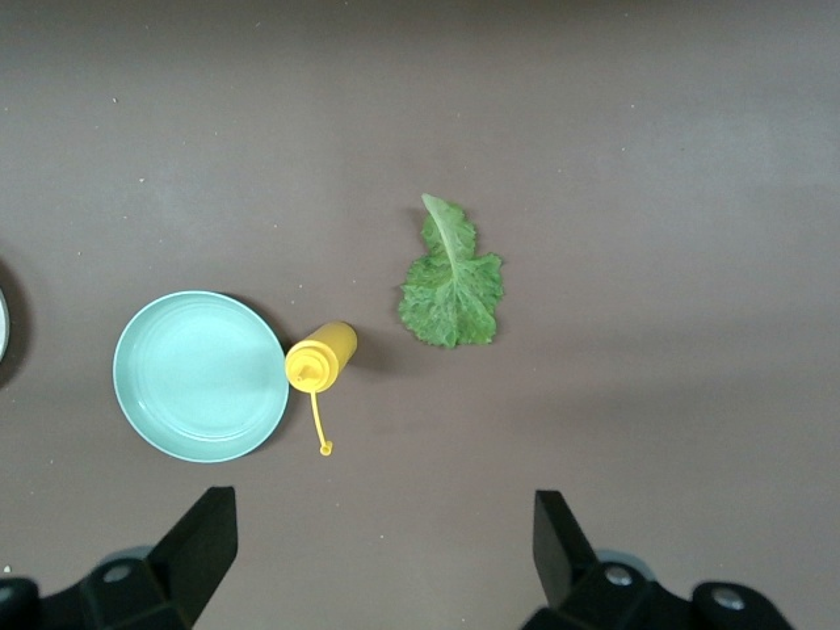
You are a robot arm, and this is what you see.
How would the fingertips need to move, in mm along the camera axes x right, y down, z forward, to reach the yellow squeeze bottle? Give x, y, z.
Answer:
-79, -23, 265
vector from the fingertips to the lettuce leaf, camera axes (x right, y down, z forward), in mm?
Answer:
44, -90, 394
